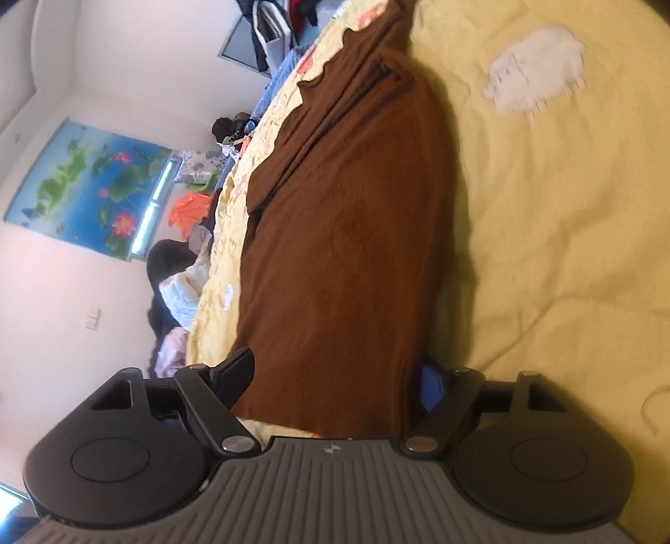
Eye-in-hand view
[request] What's nearer the camera in this picture, point x=194, y=66 or point x=526, y=378?
[reply] Point x=526, y=378 sits closer.
[request] What's nearer the camera in this picture, point x=285, y=277 or point x=334, y=324?
[reply] Point x=334, y=324 sits closer.
[request] What's nearer the camera in this picture, point x=179, y=156 or point x=434, y=144?
[reply] Point x=434, y=144 sits closer.
[request] What's the range from the camera to point x=163, y=152?
[reply] That's 99.8 in.
[request] How much is the distance from point x=179, y=156 to point x=334, y=324?
[reply] ~121.7 in
